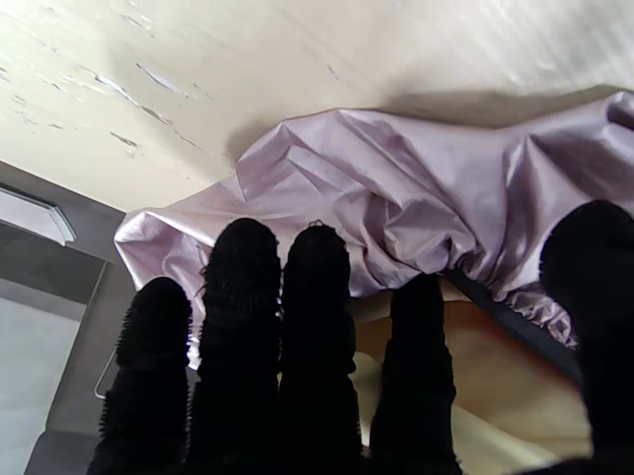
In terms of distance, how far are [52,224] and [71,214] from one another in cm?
2.3

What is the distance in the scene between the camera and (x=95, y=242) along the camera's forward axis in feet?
1.53

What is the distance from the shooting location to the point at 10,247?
0.43 meters

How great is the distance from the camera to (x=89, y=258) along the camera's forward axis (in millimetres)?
465

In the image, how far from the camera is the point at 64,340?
1.481 feet

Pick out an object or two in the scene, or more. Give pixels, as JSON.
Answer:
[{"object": "cover", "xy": [427, 190]}]

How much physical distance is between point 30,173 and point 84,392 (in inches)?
10.50

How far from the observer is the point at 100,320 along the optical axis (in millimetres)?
470

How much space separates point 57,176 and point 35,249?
12.7cm

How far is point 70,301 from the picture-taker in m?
0.46

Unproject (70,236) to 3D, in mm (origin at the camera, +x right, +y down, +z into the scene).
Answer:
(-299, -1, 452)

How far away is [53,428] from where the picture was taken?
1.439 ft

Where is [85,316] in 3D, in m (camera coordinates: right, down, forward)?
(-0.287, 0.099, 0.463)

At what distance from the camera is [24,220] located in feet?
1.41

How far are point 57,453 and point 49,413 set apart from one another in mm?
47
